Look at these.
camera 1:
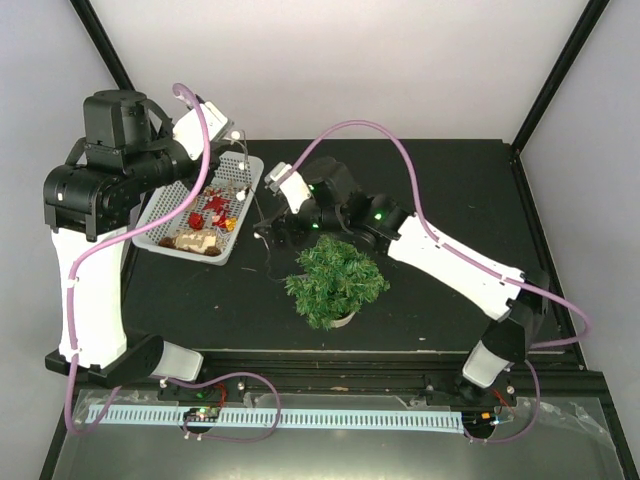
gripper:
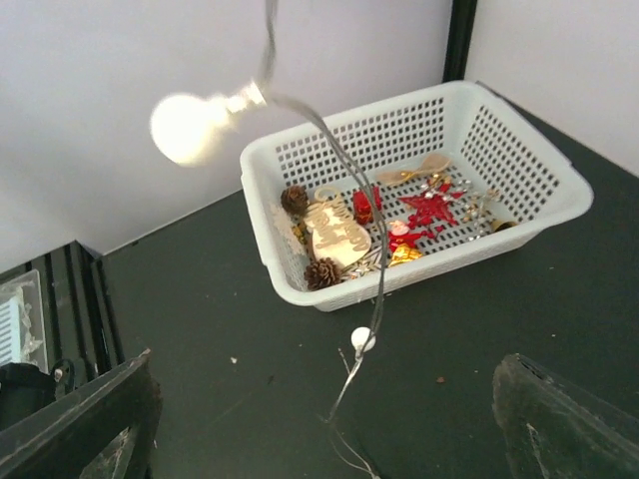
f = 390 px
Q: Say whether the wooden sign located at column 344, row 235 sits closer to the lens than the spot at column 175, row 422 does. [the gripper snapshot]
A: No.
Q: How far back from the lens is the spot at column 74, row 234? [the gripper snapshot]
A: Roughly 598 millimeters.
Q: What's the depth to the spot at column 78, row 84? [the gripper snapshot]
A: Roughly 466 millimeters.
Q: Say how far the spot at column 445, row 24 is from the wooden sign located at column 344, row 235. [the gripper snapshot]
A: Roughly 447 millimeters.
